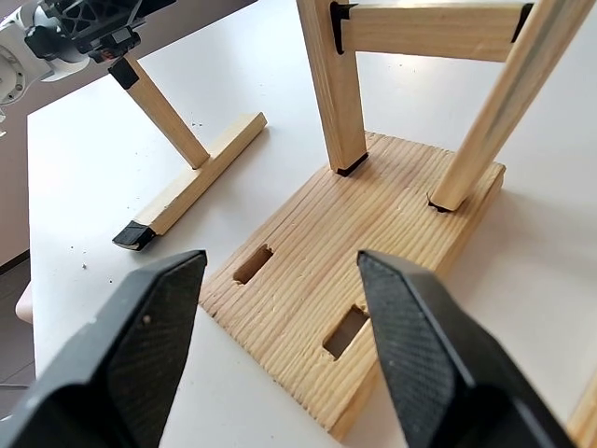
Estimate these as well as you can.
As seen in the photo, which lies farther from the camera: the spot at (300, 195) or the spot at (455, 48)? Answer in a sentence. Answer: The spot at (300, 195) is farther.
In this picture, how far from the camera is the spot at (307, 376)? Tell me briefly. Answer: Looks like 161 mm.
Find the distance between the spot at (44, 15) and the camera. Tell me briefly. Answer: Estimated at 219 mm.
Quick one: depth of the spot at (557, 39)? Answer in a sentence. Answer: Its depth is about 113 mm.
